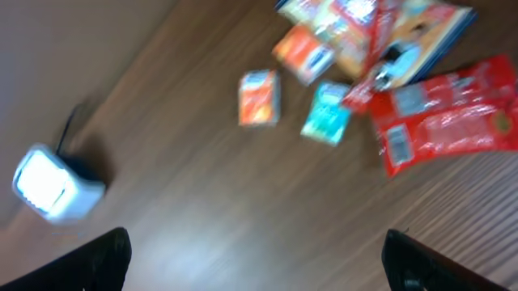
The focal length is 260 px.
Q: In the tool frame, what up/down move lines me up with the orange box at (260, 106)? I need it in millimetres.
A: 37 down
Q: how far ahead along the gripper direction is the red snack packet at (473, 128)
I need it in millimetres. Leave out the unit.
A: 204
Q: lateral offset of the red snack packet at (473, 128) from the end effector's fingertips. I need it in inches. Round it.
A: 10 right
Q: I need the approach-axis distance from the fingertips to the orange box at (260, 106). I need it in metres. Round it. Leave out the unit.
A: 0.30
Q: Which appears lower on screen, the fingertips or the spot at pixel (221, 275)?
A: the spot at pixel (221, 275)
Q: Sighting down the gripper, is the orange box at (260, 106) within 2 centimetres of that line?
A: nope
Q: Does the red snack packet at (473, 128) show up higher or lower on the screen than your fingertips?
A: higher
